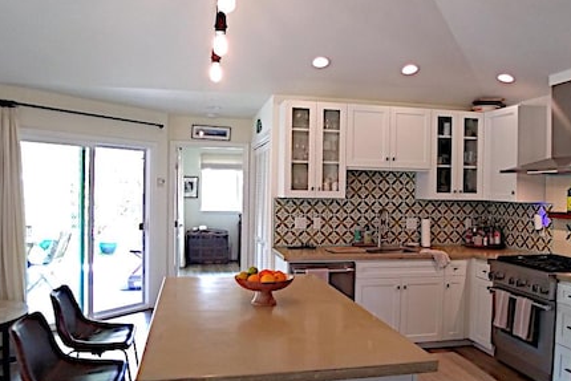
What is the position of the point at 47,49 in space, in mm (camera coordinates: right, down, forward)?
(-1876, -1107, 4003)

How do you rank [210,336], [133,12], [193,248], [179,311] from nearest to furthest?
[210,336] → [179,311] → [133,12] → [193,248]

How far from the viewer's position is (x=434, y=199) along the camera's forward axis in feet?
16.2

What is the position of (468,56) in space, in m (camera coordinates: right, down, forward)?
(1.57, -1.15, 4.12)

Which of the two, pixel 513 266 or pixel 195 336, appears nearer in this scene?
pixel 195 336

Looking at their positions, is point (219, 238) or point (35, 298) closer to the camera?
point (35, 298)

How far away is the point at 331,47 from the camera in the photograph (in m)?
4.01

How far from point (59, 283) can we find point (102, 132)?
1669mm

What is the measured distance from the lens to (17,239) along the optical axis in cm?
448

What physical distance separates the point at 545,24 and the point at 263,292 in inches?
108

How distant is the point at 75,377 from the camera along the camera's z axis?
90.8 inches

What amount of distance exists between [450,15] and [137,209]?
4.03 meters

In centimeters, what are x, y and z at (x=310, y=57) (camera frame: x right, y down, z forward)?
(21, -112, 413)

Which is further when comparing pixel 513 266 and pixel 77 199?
pixel 77 199

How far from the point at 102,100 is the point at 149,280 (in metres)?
2.12

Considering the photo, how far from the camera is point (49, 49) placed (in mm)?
4004

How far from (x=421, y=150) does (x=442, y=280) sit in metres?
1.27

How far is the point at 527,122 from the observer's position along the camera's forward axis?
14.1 feet

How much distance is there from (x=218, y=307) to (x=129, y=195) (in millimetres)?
3769

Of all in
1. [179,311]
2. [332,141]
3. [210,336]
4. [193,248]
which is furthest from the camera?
[193,248]

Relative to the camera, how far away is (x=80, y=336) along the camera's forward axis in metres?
2.84

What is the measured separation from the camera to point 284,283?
2363 millimetres

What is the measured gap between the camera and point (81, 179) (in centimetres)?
531
